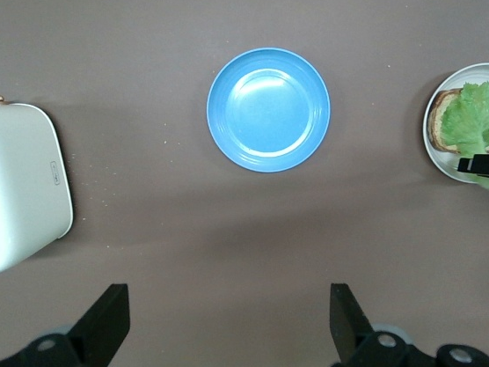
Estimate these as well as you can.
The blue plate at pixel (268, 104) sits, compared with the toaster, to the right in the photo.
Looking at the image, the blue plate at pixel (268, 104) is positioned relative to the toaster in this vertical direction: up.
